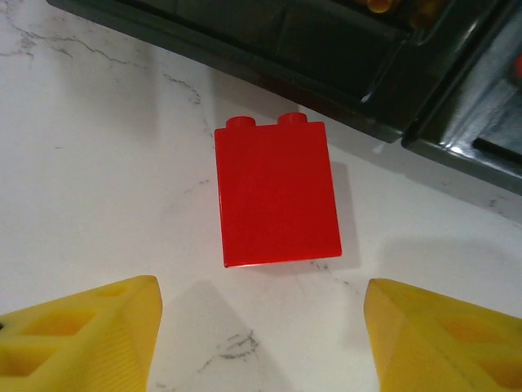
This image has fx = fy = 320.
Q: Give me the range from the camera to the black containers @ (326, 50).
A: 86 mm
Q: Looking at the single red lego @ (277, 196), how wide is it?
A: 31 mm
